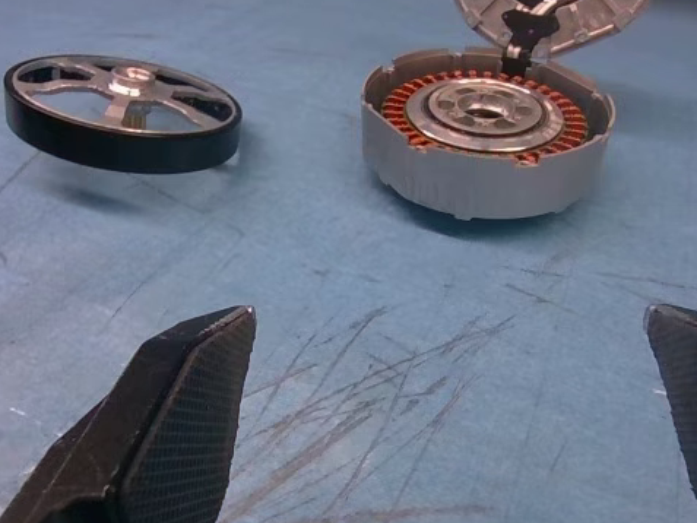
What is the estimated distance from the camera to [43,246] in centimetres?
21.4

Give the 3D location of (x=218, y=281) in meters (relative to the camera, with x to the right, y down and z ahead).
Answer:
(-0.044, 0.007, 0.201)

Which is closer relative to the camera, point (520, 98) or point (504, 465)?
point (504, 465)

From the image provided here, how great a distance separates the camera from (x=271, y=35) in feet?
1.262

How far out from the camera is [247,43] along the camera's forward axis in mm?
375

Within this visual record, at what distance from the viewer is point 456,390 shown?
0.562 ft

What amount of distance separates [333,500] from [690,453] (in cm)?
8.7

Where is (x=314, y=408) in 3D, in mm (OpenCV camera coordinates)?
(-9, 41, 162)

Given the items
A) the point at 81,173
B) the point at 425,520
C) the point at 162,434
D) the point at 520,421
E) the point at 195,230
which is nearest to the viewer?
the point at 162,434

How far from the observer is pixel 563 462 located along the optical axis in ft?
0.502

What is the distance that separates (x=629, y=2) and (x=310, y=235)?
17.4 centimetres

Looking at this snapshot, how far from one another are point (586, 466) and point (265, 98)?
24.2cm

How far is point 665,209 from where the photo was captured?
0.814ft

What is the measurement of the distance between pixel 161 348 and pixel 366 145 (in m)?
0.175

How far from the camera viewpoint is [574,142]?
22.5 centimetres

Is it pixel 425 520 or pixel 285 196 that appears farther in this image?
pixel 285 196

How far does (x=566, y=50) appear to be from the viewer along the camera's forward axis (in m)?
0.256

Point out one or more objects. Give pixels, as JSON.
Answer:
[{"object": "copper winding ring", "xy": [572, 126]}]
